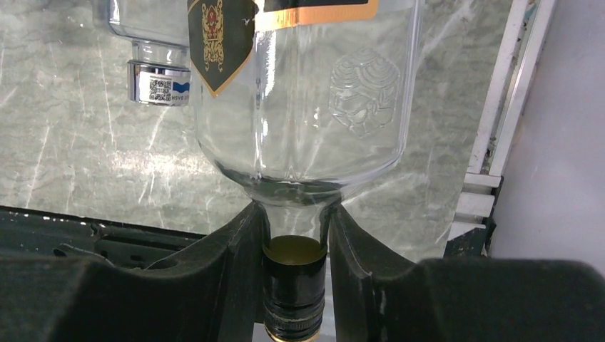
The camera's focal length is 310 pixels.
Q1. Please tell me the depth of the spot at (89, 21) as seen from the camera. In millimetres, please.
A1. It's roughly 246 mm from the lens.

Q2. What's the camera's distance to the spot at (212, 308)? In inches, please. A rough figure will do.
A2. Its depth is about 3 in.

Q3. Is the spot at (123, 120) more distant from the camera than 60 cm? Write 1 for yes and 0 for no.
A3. 0

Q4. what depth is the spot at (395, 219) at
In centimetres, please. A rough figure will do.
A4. It's 28 cm away.

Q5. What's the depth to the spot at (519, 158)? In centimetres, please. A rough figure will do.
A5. Roughly 27 cm.

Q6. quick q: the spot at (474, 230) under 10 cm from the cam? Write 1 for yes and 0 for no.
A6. 0

